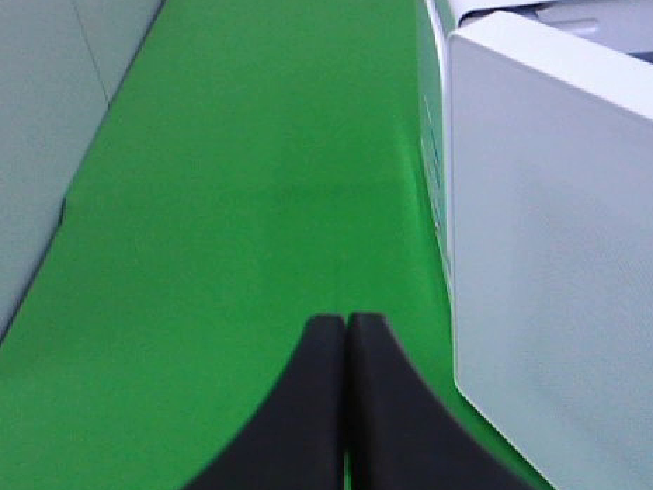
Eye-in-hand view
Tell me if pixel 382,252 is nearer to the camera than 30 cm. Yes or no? no
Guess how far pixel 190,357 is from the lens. roughly 51.9 cm
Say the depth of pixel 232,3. roughly 106.4 cm
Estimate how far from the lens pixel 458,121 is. roughly 32.0 cm
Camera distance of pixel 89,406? roughly 49.8 cm
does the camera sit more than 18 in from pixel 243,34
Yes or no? yes
